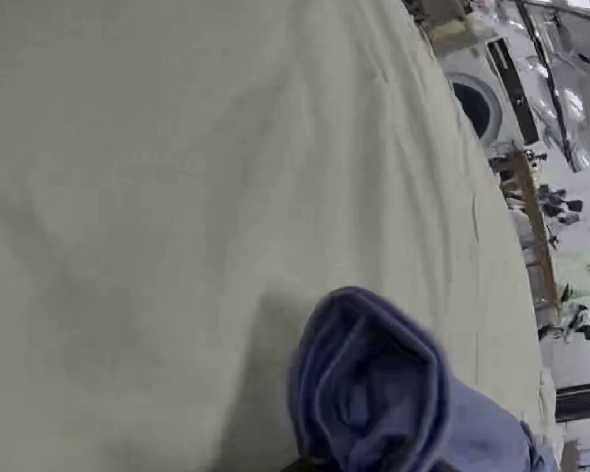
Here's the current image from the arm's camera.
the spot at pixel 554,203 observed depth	361 cm
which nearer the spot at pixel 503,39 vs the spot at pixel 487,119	the spot at pixel 503,39
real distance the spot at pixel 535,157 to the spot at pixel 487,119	624 cm
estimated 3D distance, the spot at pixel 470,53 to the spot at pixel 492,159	65 cm
